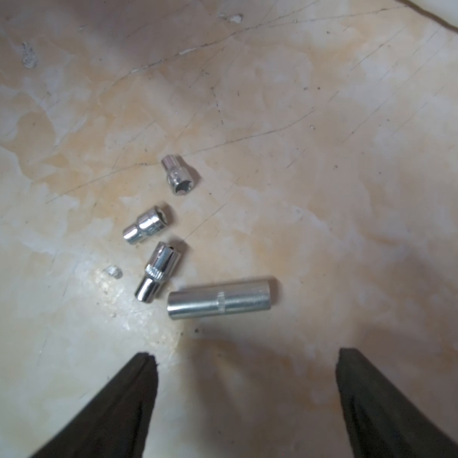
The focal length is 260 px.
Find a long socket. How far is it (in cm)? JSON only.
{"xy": [237, 298], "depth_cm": 11.4}
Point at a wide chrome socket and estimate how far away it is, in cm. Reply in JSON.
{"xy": [166, 256], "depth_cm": 11.9}
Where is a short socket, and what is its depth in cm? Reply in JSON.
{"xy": [181, 182], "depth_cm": 12.3}
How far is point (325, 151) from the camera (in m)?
0.13
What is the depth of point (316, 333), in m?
0.12
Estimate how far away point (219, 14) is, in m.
0.15
